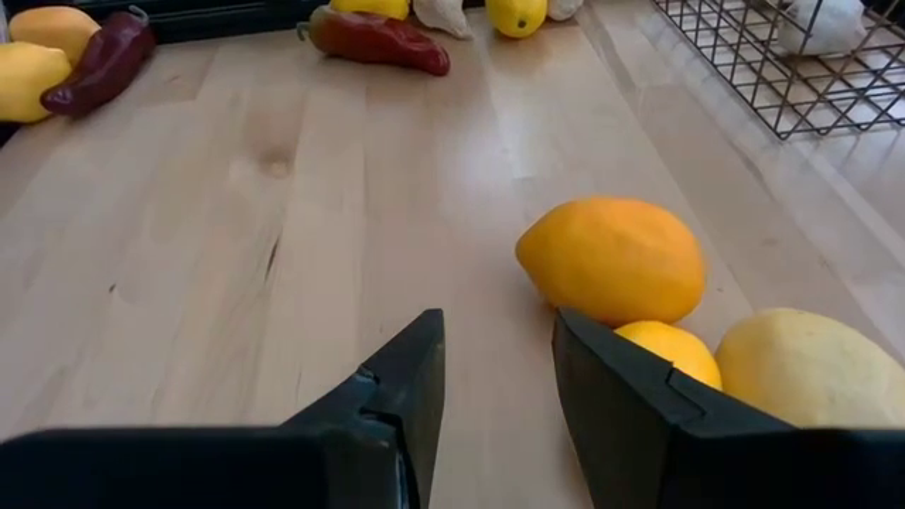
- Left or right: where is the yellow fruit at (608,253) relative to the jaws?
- Right.
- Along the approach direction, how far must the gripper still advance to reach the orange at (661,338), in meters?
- 0.047 m.
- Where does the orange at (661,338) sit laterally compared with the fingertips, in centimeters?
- Right by 6.5 cm.
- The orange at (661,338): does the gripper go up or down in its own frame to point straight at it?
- Down.
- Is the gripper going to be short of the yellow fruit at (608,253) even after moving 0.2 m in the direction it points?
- No.
